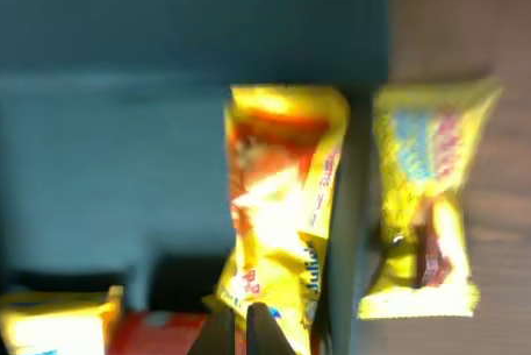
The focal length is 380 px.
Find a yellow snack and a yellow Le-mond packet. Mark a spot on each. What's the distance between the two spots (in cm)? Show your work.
Yellow snack: at (55, 325), depth ≈ 20.0 cm
Yellow Le-mond packet: at (429, 115), depth ≈ 15.8 cm
Offset across the image ≈ 20.6 cm
Depth offset = 20.0 - 15.8 = 4.2 cm
Distance = sqrt(offset across the image^2 + depth offset^2) = sqrt(20.6^2 + 4.2^2) = 21.0 cm
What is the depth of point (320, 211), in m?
0.157
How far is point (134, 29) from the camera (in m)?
0.106
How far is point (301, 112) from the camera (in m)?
0.143
